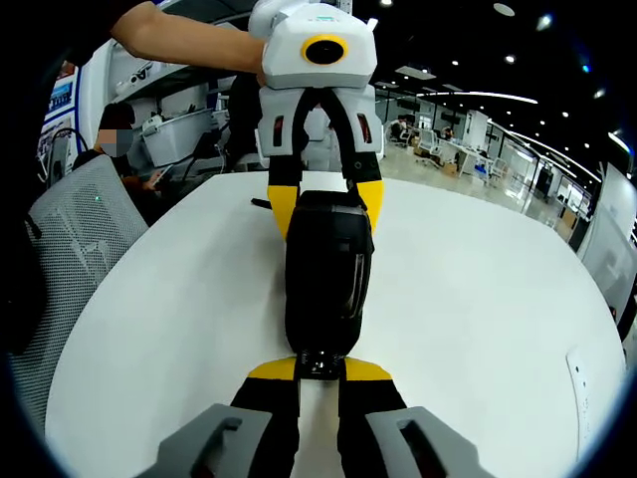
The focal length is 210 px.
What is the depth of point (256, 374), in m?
0.079
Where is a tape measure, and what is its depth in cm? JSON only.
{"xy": [328, 270], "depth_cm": 10.0}
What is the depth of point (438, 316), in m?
0.164
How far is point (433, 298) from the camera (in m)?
0.181
